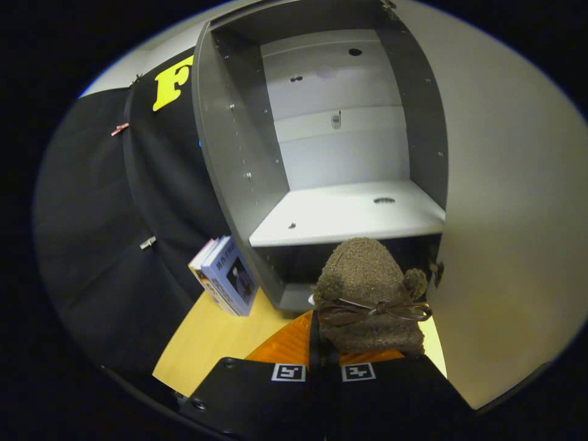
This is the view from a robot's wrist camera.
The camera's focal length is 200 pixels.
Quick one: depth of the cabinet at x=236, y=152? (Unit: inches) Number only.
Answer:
12.6
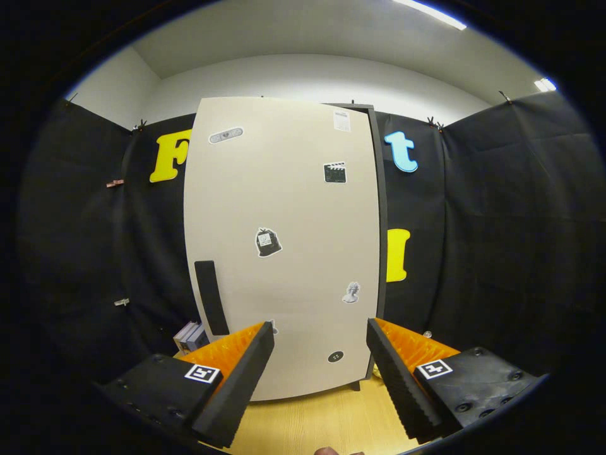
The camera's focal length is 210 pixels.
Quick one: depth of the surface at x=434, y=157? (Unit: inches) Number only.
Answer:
33.7
